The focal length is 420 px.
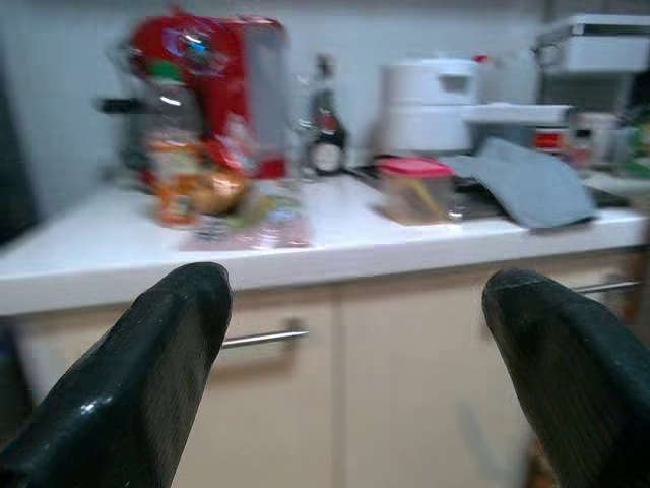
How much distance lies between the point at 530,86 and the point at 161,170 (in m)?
0.781

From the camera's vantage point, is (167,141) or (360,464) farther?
(360,464)

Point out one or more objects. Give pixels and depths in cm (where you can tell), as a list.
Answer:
- pink-lidded container (414, 188): 49.8 cm
- red appliance (219, 90)
- white cooker (432, 102): 78.8 cm

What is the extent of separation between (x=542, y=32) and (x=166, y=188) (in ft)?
3.261

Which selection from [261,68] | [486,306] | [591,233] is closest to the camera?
[486,306]

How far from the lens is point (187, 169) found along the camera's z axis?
490 millimetres

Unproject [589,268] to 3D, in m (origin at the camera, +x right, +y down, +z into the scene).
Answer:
(0.352, 0.032, 0.559)

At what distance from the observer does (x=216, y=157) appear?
47.9 centimetres

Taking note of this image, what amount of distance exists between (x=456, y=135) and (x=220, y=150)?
1.677ft

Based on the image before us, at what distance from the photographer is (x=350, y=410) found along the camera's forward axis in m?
0.534

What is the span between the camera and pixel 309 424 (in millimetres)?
523

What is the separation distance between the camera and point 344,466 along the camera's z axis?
0.565m

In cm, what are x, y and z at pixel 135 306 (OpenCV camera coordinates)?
(-3.4, 1.1, 7.3)

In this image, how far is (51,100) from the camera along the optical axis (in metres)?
0.846

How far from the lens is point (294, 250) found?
42.9 cm

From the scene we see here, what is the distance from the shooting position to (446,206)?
0.519m

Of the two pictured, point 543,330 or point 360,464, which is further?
point 360,464

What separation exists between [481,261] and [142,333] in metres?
0.481
